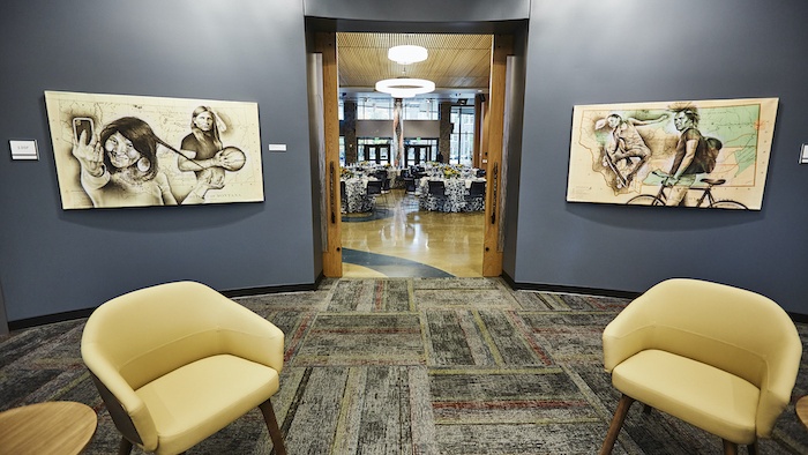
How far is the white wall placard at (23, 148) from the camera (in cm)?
299.2
